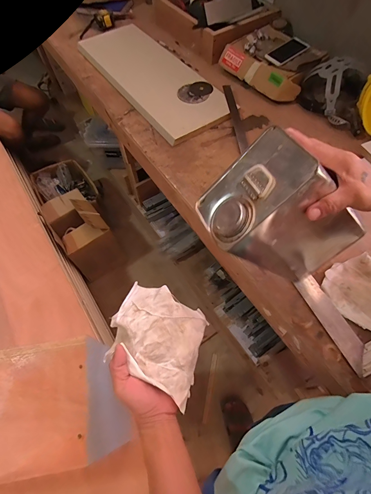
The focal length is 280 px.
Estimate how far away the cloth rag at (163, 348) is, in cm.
45.6
